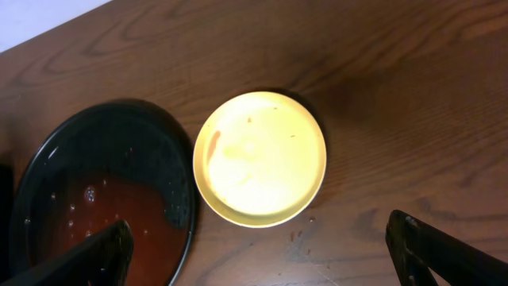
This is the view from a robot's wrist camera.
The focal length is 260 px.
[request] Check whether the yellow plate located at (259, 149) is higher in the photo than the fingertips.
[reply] yes
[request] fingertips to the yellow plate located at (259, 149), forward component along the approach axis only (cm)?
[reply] roughly 26.1 centimeters
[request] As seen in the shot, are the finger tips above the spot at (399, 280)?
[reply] yes
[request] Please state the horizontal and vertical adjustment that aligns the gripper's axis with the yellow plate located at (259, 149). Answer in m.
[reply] 0.010 meters right, 0.093 meters down
